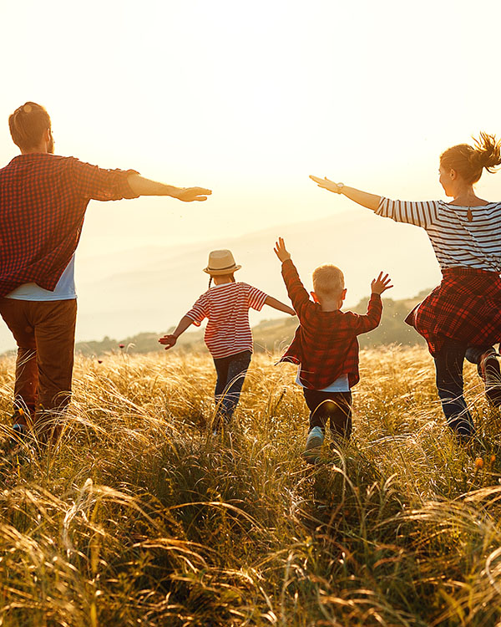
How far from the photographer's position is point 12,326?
183 inches

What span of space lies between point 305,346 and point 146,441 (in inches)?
53.4

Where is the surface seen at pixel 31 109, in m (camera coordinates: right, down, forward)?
(-1.52, -1.41, 4.36)

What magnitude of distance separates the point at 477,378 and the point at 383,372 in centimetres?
119

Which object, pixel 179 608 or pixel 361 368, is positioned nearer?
pixel 179 608

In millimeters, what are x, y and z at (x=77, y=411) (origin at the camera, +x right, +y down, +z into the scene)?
(-1218, 689, 4406)

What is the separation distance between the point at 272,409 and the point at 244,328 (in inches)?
27.9

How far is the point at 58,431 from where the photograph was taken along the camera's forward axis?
434 cm

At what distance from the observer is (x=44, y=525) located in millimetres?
2938

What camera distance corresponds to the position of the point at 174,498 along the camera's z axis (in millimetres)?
3154

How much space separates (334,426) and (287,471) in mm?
815

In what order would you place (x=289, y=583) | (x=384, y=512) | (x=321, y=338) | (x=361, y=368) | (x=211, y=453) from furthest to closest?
(x=361, y=368)
(x=321, y=338)
(x=211, y=453)
(x=384, y=512)
(x=289, y=583)

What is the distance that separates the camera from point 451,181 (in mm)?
4223

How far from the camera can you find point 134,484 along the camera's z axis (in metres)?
3.34

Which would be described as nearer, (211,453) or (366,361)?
(211,453)

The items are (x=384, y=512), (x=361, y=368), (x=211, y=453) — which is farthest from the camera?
(x=361, y=368)

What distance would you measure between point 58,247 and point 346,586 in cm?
299

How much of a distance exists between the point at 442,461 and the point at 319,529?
1153 mm

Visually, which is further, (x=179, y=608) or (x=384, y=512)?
(x=384, y=512)

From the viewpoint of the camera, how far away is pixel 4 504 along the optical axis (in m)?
3.20

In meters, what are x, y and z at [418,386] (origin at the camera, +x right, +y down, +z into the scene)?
(1.62, 0.71, 6.05)

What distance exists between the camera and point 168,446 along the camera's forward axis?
3.58m

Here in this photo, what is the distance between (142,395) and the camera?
18.9 ft
